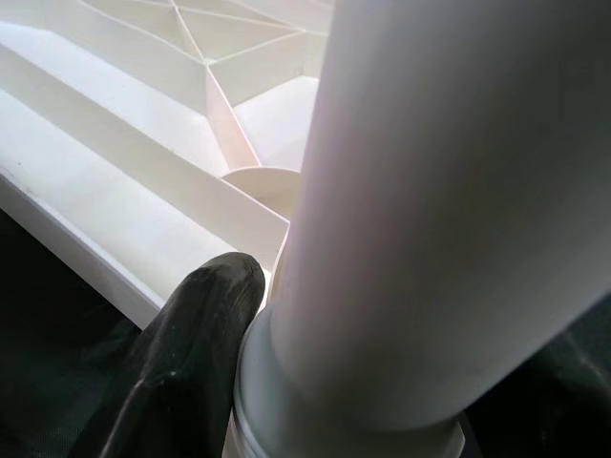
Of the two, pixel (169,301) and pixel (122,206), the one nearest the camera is pixel (169,301).
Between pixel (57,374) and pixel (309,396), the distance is 10.4 centimetres.
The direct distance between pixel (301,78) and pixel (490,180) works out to 27.1 centimetres.
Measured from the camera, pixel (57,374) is 12.3 centimetres away.
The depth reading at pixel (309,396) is 5.9 centimetres.
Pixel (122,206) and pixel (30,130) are 7.7 centimetres apart.
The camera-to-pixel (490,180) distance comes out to 4.3 centimetres.
